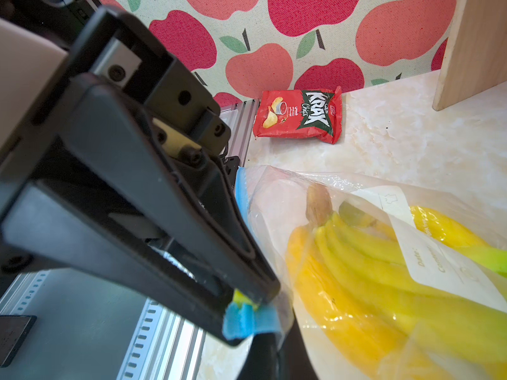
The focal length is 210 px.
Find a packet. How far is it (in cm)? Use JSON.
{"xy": [297, 114], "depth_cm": 46.9}
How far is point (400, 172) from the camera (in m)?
0.35
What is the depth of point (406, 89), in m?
0.45
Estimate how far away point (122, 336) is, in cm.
35.0
